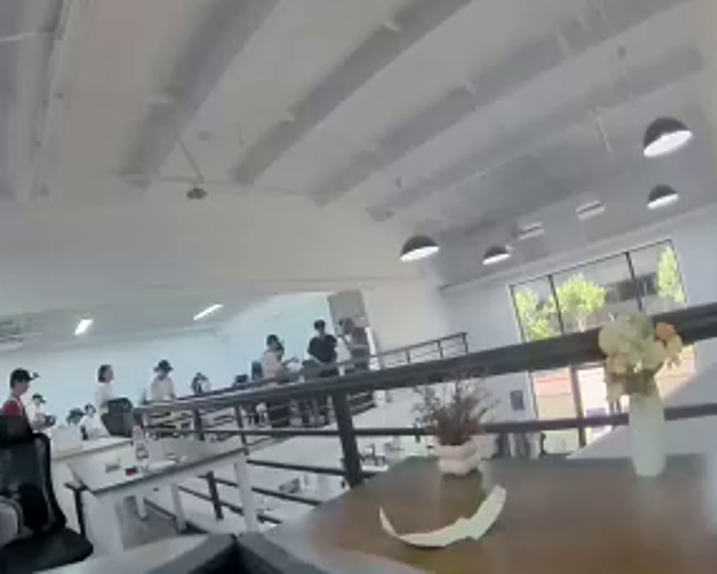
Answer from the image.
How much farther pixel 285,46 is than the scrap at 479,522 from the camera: 2.6 meters.
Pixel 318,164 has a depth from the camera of 5.4 meters.
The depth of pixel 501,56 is 4.1 meters.
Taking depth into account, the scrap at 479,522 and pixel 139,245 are 4.3 meters apart.
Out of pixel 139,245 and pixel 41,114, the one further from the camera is pixel 139,245.
